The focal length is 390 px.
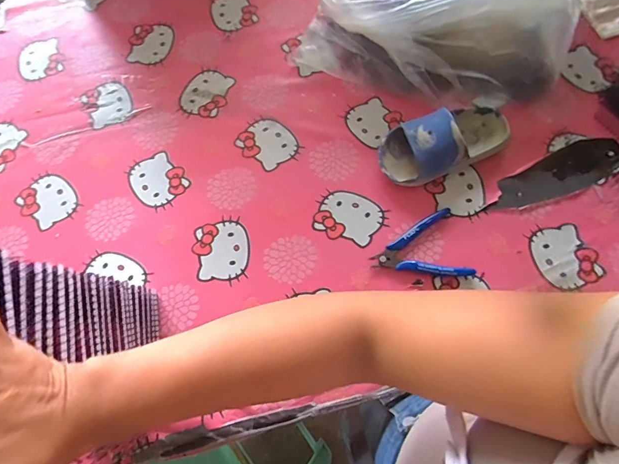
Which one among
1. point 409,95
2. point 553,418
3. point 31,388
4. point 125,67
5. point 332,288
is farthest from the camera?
point 125,67

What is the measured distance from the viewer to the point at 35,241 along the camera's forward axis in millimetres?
522

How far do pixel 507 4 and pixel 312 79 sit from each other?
272 mm

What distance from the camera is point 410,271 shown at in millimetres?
488

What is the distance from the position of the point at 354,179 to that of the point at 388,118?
11.0cm

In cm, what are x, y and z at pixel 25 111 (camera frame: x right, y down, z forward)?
(-43.9, -18.6, 58.3)

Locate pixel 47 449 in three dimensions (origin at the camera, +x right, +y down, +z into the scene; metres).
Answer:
(-0.142, 0.117, 0.212)

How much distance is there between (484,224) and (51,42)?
729 millimetres

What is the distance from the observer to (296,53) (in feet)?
1.94

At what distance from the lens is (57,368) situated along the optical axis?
245 millimetres

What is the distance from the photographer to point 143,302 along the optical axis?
461 mm

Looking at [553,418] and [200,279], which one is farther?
[200,279]

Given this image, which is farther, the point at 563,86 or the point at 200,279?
the point at 563,86

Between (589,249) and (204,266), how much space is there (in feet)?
1.58

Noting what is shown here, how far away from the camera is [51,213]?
1.755 feet

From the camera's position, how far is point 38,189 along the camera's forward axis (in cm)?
54.6

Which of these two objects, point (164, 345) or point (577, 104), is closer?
point (164, 345)

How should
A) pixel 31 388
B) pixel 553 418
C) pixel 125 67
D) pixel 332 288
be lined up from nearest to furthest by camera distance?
pixel 553 418
pixel 31 388
pixel 332 288
pixel 125 67

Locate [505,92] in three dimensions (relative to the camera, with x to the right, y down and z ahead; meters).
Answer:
(0.266, -0.191, 0.528)

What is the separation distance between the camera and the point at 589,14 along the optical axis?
600 mm

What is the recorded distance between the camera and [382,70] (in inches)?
21.41

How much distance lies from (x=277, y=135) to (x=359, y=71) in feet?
0.50

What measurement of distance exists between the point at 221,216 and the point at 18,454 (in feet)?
1.15
